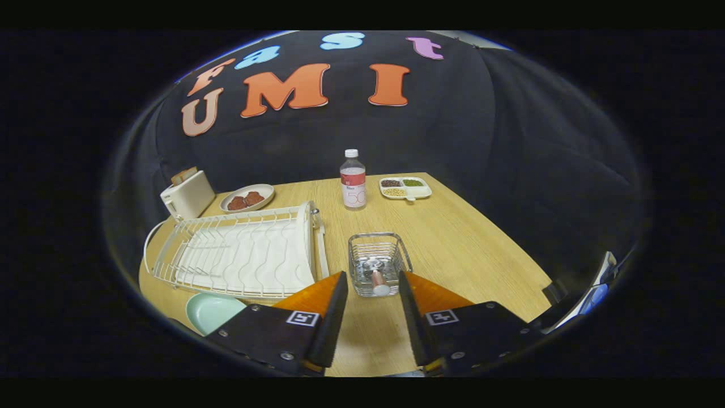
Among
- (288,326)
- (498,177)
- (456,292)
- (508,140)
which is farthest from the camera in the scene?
(498,177)

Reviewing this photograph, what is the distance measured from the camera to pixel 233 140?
0.51 metres

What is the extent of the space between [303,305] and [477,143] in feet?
2.92

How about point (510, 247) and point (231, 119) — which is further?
point (231, 119)

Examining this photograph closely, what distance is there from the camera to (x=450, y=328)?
59mm

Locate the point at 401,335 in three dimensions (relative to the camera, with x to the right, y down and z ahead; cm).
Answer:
(5.3, 22.0, 22.1)

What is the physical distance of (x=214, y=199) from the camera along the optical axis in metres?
0.55

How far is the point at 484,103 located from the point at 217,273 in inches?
42.93

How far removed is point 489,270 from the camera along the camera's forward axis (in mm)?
306

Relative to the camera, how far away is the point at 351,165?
414 millimetres

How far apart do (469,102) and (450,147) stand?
257 millimetres

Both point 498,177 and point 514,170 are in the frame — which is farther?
point 498,177

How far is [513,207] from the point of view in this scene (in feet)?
2.07

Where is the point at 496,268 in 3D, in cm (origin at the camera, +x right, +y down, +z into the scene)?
(27.3, 13.9, 30.6)

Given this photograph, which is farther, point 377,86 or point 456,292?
point 377,86

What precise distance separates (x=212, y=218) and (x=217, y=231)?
0.08m

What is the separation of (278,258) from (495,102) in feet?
3.23

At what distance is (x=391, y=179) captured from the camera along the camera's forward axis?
62.9 centimetres

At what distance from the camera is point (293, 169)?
2.165 feet

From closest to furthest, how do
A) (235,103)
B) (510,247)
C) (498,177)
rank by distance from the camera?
(510,247), (235,103), (498,177)

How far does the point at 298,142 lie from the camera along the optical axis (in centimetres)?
59.5

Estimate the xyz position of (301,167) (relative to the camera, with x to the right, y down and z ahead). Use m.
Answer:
(-0.251, -0.193, 0.663)

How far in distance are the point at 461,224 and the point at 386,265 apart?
9.68 inches
